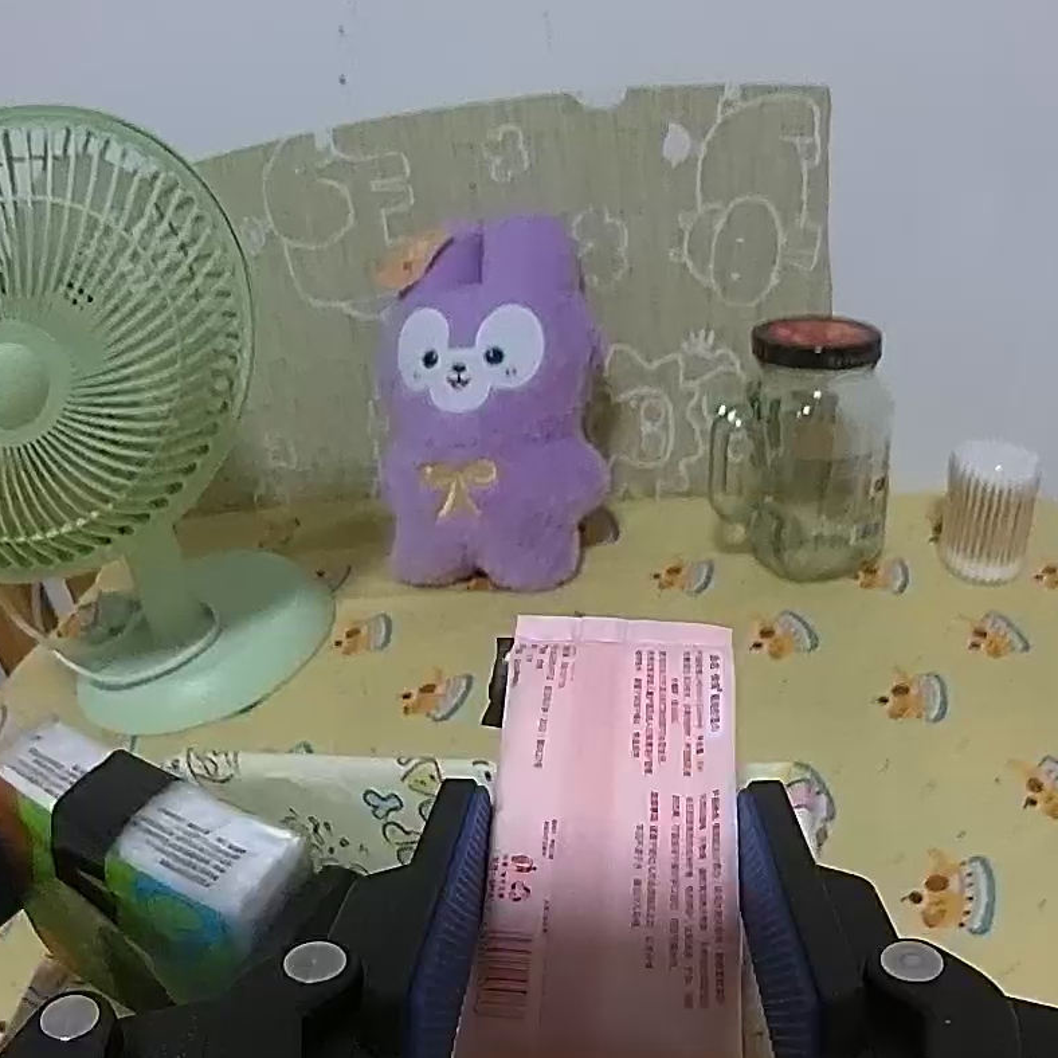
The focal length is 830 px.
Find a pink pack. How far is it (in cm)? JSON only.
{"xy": [599, 1025], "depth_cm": 10.1}
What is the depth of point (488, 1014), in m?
0.102
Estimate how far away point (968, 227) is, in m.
0.464
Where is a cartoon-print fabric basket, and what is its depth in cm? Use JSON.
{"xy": [360, 812], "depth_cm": 23.3}
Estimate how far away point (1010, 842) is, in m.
0.296
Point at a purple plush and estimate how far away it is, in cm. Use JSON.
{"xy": [494, 473], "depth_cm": 45.9}
